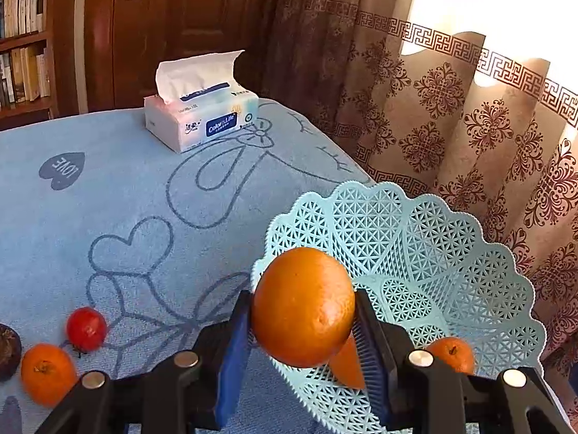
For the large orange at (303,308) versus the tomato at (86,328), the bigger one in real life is the large orange.
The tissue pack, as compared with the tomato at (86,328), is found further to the right in the image.
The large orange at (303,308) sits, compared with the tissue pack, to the right in the photo.
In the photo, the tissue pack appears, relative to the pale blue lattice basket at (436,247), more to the left.
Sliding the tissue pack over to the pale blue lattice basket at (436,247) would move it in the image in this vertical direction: down.
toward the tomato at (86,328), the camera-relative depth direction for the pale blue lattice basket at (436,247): closer
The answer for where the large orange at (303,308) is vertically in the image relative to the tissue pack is down.
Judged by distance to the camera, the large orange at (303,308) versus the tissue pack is closer.
